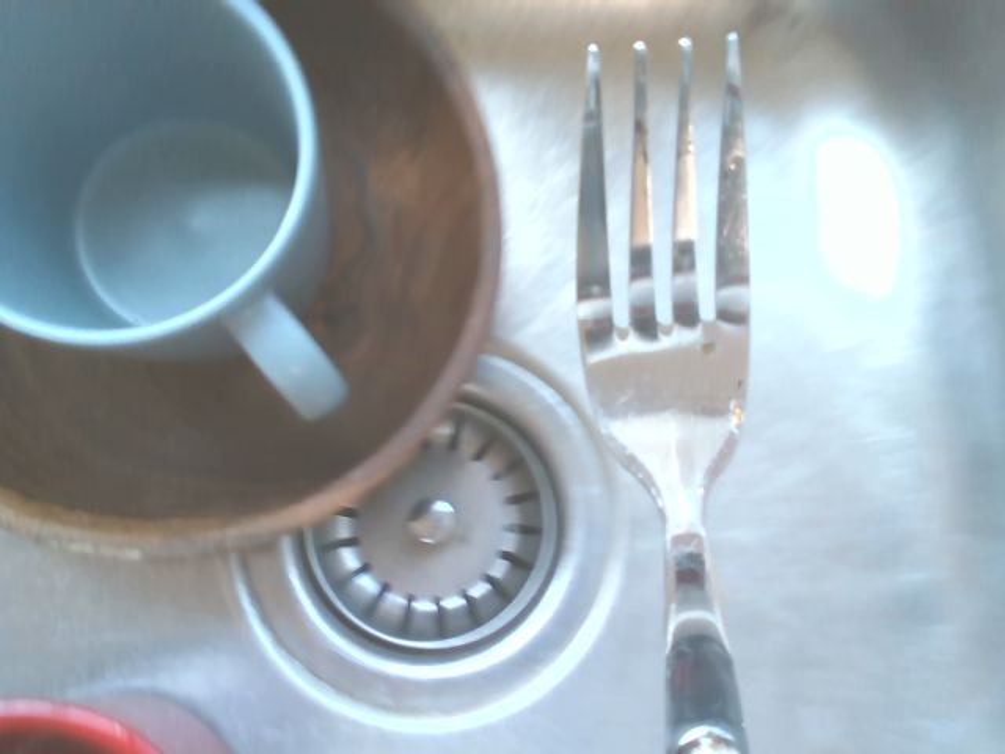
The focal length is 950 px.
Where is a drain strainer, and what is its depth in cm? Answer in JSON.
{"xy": [442, 556], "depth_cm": 27.5}
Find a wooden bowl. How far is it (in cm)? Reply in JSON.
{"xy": [131, 456], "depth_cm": 25.4}
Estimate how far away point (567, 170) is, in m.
0.295
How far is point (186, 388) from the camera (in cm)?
26.9
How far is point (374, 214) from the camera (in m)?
0.280
